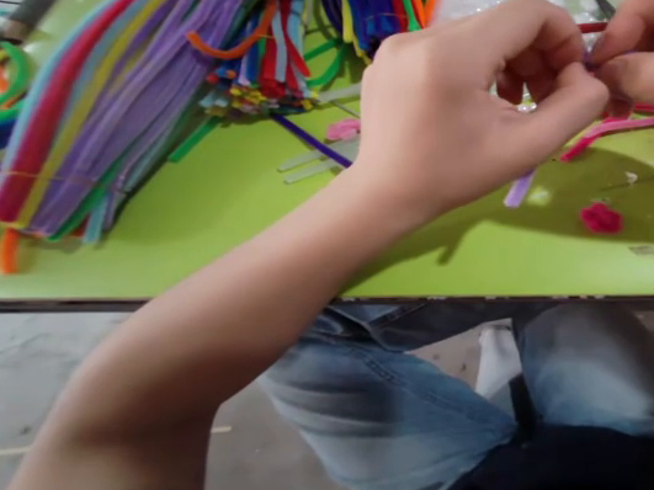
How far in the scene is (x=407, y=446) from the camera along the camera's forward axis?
42.4 cm

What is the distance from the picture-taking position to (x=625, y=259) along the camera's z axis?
0.579ft

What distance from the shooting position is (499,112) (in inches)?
4.75

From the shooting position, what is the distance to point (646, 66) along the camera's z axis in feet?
0.29

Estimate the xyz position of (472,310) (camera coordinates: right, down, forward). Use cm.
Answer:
(15.6, 10.0, 42.6)

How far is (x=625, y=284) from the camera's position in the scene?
0.18m

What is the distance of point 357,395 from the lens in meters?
0.45

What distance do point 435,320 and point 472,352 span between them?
0.61m

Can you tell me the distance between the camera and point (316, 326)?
1.524 ft

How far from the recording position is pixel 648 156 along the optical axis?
18.8 cm

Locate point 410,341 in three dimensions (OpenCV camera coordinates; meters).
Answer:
(0.091, 0.141, 0.449)

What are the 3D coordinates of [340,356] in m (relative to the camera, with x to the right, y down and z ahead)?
(0.019, 0.152, 0.454)

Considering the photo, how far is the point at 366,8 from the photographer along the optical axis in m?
0.26
